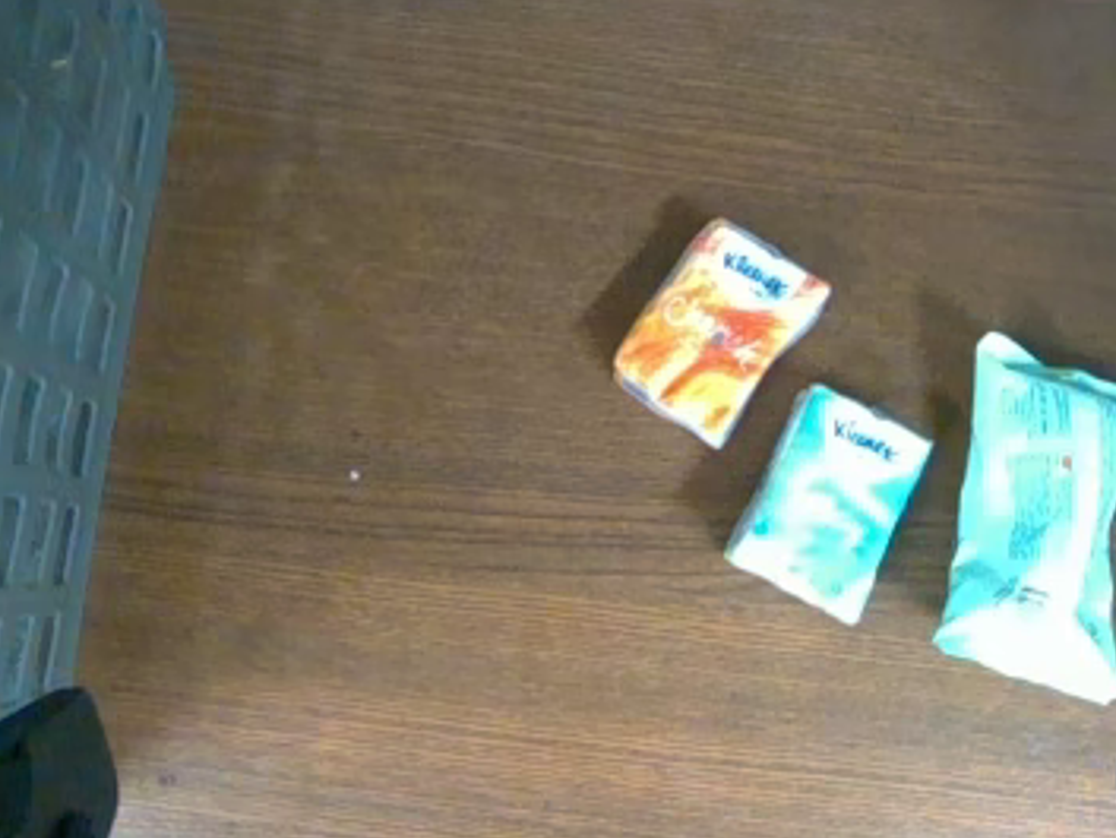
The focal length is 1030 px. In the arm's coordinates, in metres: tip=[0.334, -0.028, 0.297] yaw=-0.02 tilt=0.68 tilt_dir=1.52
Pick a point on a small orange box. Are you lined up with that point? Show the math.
Small orange box: pixel (731, 311)
Going straight down, the gripper lands at: (601, 643)
Error right in the picture ~ 0.049 m
Error up in the picture ~ 0.125 m
Picture right, in the arm's axes = (cos(yaw), sin(yaw)) = (cos(-0.02), sin(-0.02)) = (1.000, -0.020)
Picture up, in the arm's axes = (-sin(yaw), cos(yaw)) = (0.020, 1.000)
Move = error right * picture right + error up * picture up = 0.049 * (1.000, -0.020) + 0.125 * (0.020, 1.000) = (0.052, 0.124) m
Target = tip + move = (0.334, -0.028) + (0.052, 0.124) = (0.386, 0.096) m
Distance to move = sqrt(0.052**2 + 0.124**2) = 0.134 m
Lined up (within 0.02 m)? 0.134 >= 0.02, so no
